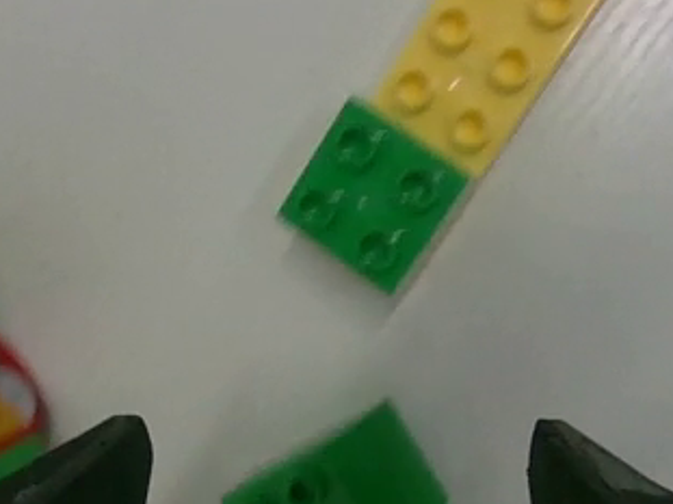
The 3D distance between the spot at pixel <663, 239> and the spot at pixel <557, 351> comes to 0.036 m.
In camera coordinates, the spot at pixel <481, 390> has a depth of 0.210 m.
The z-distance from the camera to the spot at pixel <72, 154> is 0.234 m.
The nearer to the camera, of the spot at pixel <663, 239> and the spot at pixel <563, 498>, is the spot at pixel <563, 498>.
